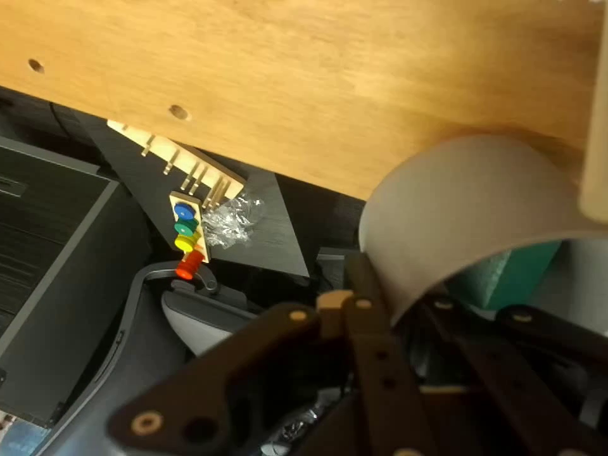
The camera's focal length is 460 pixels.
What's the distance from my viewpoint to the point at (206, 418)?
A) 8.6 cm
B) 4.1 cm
A
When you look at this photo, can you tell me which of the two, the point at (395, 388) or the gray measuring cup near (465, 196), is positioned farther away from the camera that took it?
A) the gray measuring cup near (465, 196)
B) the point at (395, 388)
A
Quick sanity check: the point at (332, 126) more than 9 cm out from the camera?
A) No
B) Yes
B
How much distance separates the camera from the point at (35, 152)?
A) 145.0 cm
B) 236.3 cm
A
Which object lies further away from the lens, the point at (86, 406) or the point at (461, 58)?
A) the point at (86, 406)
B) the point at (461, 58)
A
